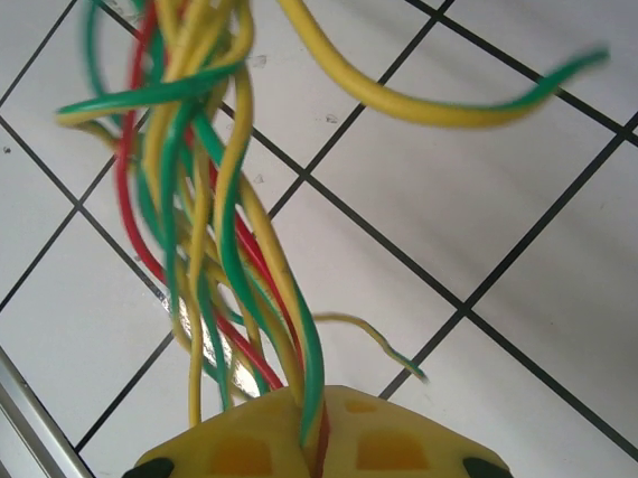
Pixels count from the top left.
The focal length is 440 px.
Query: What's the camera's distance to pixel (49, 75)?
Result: 0.277 meters from the camera.
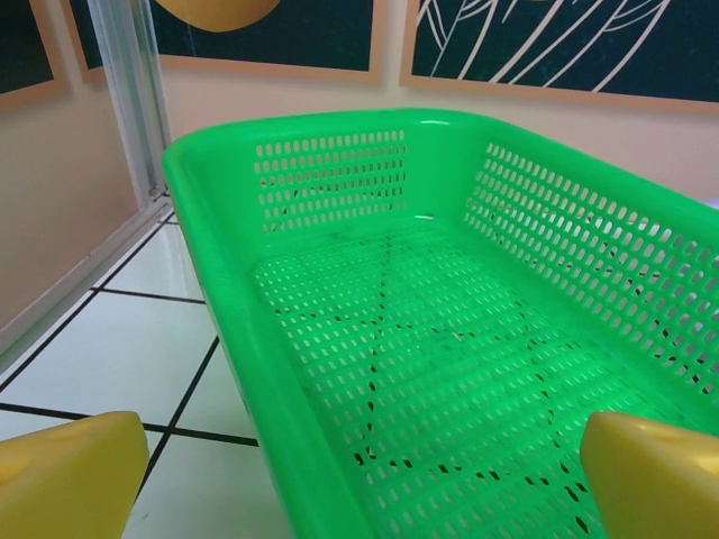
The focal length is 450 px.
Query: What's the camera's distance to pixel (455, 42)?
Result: 0.413 meters from the camera.
